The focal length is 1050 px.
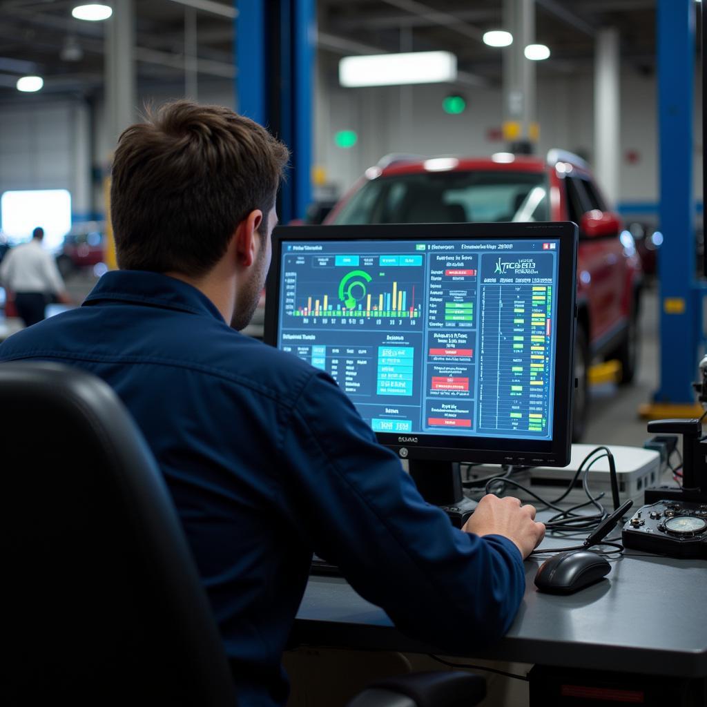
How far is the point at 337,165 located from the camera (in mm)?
27141

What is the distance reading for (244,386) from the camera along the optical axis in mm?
1269

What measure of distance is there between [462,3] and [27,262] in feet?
33.8

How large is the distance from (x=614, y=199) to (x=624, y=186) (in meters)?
4.92

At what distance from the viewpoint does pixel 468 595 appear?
1.36m

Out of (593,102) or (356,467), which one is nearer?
(356,467)

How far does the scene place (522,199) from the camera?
6430 mm

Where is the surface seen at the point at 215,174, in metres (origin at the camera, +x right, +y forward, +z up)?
(-0.18, 1.38, 0.24)

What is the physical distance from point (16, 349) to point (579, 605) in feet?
2.97

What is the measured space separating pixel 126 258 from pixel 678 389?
6851mm

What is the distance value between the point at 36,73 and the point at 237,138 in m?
25.9

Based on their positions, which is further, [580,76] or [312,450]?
[580,76]

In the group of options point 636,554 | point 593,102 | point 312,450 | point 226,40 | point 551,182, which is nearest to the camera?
point 312,450

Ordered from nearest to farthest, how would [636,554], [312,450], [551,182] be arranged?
[312,450]
[636,554]
[551,182]

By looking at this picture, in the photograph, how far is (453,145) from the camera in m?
26.7

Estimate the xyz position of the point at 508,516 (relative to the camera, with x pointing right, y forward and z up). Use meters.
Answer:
(0.26, 1.76, -0.27)

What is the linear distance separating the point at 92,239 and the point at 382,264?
23953mm

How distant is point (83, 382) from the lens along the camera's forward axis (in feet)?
3.29

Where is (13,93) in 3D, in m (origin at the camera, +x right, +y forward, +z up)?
(-9.53, 29.42, 7.29)

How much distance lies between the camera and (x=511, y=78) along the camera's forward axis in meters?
10.2

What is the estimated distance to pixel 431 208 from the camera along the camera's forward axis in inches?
257

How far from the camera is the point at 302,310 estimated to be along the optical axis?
2.14 metres

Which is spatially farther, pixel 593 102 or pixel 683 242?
pixel 593 102
